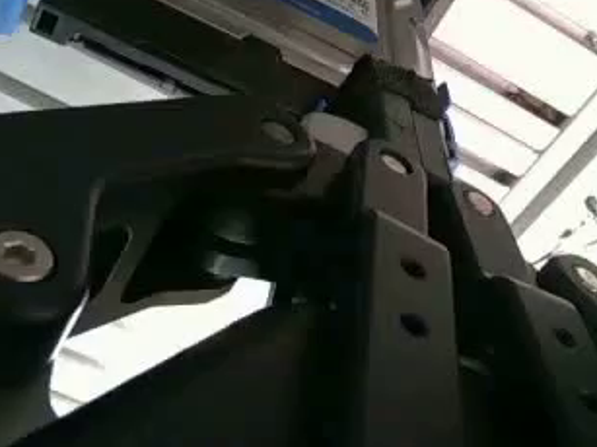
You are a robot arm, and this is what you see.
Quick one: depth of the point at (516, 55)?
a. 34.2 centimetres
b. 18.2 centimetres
a
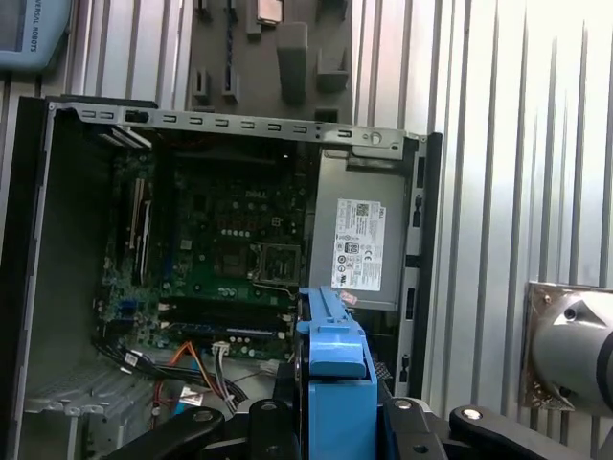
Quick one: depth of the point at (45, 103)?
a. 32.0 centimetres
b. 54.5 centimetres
a
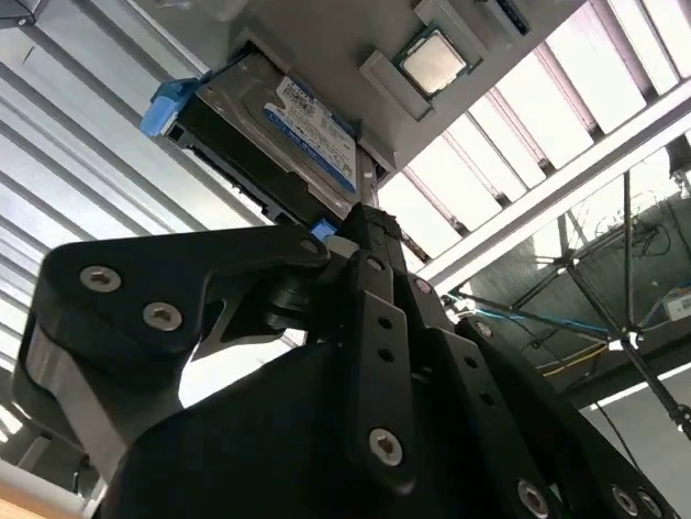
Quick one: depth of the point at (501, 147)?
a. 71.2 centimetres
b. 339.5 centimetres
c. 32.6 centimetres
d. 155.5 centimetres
c
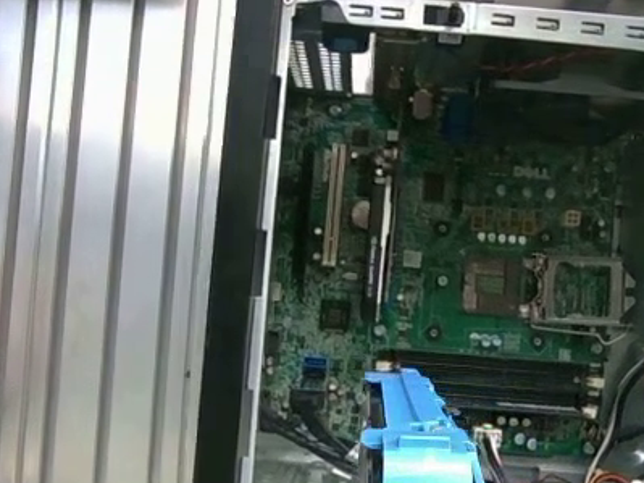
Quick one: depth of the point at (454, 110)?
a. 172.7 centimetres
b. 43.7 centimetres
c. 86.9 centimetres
b
